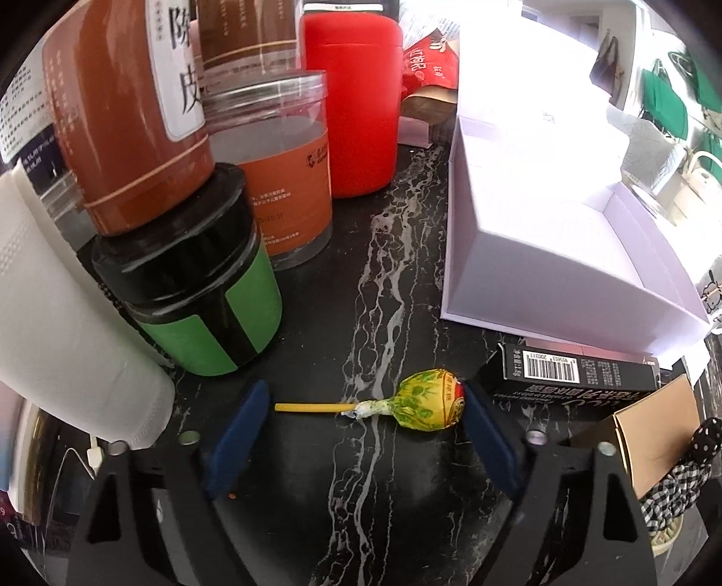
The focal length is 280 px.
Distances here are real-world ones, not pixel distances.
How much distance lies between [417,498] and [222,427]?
0.080 m

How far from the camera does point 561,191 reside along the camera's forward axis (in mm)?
245

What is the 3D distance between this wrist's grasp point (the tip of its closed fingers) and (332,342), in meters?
0.021

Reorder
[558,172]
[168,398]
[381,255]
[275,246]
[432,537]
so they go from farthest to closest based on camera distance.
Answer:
[558,172], [381,255], [275,246], [168,398], [432,537]

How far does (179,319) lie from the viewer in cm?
8.3

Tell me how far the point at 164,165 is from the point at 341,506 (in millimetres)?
140

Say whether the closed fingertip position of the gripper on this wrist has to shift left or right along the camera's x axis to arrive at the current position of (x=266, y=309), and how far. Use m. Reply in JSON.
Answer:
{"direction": "left", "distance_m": 0.041}

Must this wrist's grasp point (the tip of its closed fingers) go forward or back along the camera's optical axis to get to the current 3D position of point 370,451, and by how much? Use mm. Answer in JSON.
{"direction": "back", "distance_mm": 26}

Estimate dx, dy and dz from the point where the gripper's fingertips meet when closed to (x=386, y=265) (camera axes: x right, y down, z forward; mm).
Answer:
(17, -59, 39)

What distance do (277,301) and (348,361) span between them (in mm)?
45

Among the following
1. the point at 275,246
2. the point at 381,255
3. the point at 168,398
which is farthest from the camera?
the point at 381,255

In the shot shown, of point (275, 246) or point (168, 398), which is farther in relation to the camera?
point (275, 246)

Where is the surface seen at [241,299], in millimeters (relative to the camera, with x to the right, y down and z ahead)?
(-45, -2, 99)

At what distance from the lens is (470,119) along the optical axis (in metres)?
0.226

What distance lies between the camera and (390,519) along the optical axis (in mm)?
86

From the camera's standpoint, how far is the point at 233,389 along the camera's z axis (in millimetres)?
119

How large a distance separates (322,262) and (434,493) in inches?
5.58

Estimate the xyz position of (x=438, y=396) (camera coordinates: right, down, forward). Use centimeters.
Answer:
(2.9, 3.3, 9.4)

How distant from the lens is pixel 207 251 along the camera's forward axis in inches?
3.05

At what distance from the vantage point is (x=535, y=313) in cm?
12.2

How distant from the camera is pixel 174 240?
6.8 cm

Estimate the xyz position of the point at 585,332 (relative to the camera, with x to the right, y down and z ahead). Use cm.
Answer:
(13.0, 1.6, 11.9)

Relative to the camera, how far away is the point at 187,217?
0.243 feet

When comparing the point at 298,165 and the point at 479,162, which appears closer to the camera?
the point at 298,165

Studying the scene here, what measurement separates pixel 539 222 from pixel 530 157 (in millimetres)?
98

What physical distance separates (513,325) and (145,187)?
0.573ft

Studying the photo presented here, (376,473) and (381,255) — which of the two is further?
(381,255)
